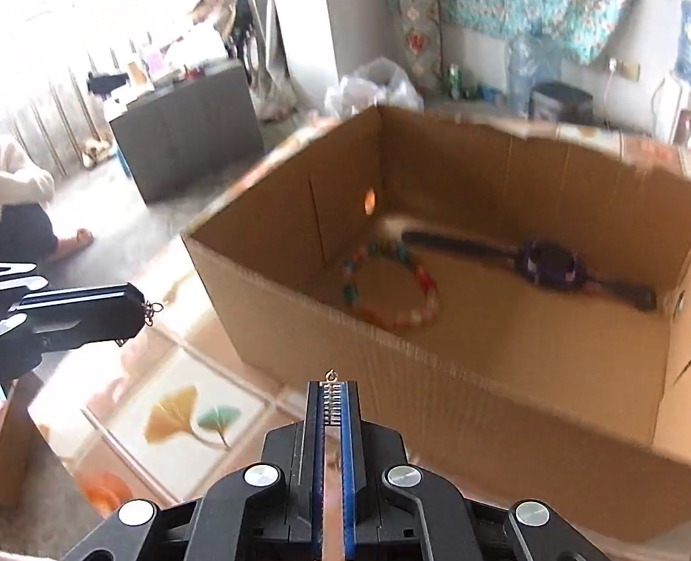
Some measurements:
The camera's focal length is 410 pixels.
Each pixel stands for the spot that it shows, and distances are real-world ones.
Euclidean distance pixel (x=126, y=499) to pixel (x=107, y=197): 5.8 feet.
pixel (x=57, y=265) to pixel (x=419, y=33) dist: 6.1 feet.
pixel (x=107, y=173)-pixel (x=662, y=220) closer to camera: Pixel (x=662, y=220).
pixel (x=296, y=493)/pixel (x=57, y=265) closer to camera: Pixel (x=296, y=493).
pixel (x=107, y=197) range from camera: 5.3 feet.
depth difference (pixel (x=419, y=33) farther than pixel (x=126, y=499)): 4.7 feet.
